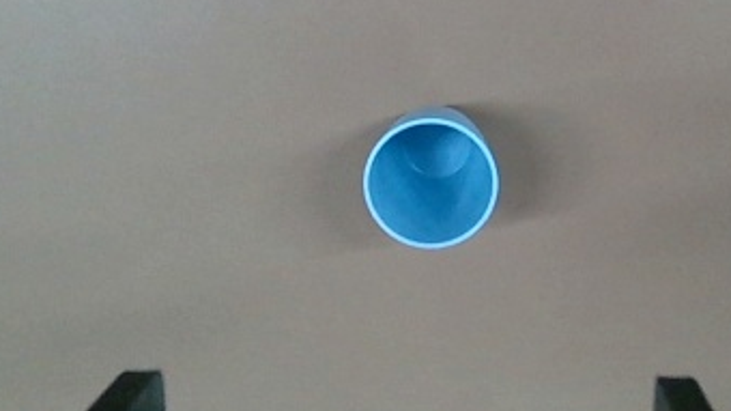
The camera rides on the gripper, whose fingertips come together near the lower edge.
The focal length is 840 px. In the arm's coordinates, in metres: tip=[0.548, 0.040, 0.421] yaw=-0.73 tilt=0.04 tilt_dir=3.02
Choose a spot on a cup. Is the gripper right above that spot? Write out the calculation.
Cup: pixel (431, 181)
Going straight down, the gripper lands at: (468, 97)
Gap right in the picture ~ -0.026 m
Gap up in the picture ~ -0.058 m
Picture right, in the arm's axes = (cos(yaw), sin(yaw)) = (cos(-0.73), sin(-0.73)) = (0.745, -0.667)
Picture up, in the arm's axes = (-sin(yaw), cos(yaw)) = (0.667, 0.745)
Move = gap right * picture right + gap up * picture up = -0.026 * (0.745, -0.667) + (-0.058) * (0.667, 0.745) = (-0.058, -0.026) m
Goal = tip + move = (0.548, 0.040) + (-0.058, -0.026) = (0.490, 0.014) m
Distance to move = sqrt((-0.058)**2 + (-0.026)**2) = 0.064 m
Lined up (within 0.02 m)? 0.064 >= 0.02, so no
